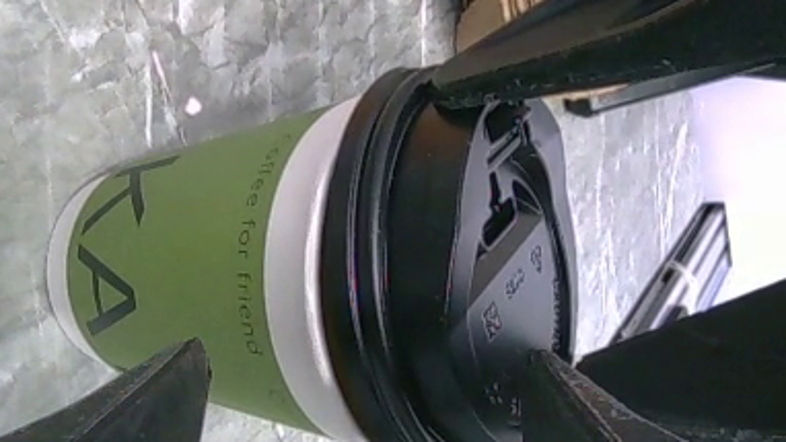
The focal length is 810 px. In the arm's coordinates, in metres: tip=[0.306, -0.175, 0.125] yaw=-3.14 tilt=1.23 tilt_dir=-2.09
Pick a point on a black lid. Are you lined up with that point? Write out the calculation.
Black lid: pixel (447, 231)
Where the gripper would land if it went straight down: (349, 363)
Gap right in the image: about 0.006 m
Gap up in the image: about 0.024 m
Image right, in the arm's axes = (cos(yaw), sin(yaw)) = (cos(-3.14), sin(-3.14)) = (-1.000, -0.002)
Image up, in the arm's axes = (-sin(yaw), cos(yaw)) = (0.002, -1.000)
Move = gap right * image right + gap up * image up = 0.006 * (-1.000, -0.002) + 0.024 * (0.002, -1.000) = (-0.006, -0.024) m
New position = tip + move = (0.306, -0.175) + (-0.006, -0.024) = (0.300, -0.199) m
Distance to move = sqrt((-0.006)^2 + (-0.024)^2) = 0.025 m
Lined up (within 0.02 m)? 0.025 >= 0.02, so no
